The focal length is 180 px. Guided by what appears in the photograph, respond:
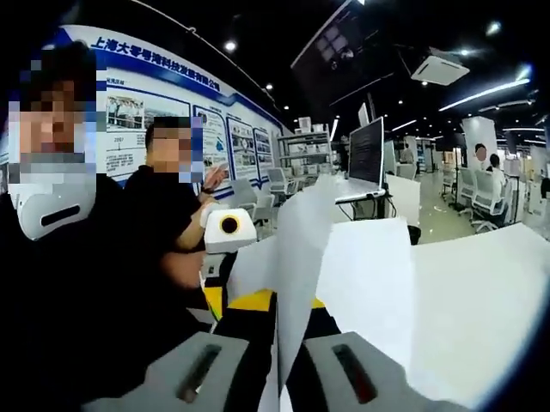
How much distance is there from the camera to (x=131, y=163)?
103.9 centimetres

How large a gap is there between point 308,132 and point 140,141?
13.255 feet

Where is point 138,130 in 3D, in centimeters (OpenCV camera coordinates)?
(-112.5, -64.8, 106.5)

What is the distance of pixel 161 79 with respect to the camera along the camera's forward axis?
3.910 feet

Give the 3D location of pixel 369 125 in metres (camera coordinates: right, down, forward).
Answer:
(0.343, -0.306, 0.552)

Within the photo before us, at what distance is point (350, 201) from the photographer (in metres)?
0.519

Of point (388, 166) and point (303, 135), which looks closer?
point (388, 166)

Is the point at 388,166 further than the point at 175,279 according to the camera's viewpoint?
Yes

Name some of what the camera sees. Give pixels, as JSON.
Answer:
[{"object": "white table", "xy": [481, 292]}]

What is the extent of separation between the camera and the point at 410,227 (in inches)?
60.39

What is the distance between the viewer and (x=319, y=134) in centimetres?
434.8

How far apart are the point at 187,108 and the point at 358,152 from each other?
1.864 metres

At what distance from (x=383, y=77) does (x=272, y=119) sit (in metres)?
4.685

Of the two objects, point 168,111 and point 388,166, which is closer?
point 168,111

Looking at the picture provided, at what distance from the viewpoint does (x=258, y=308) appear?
0.080 meters

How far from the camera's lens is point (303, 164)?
5068 mm

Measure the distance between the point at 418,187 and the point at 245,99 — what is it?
325.5 cm

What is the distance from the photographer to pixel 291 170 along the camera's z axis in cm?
501.6
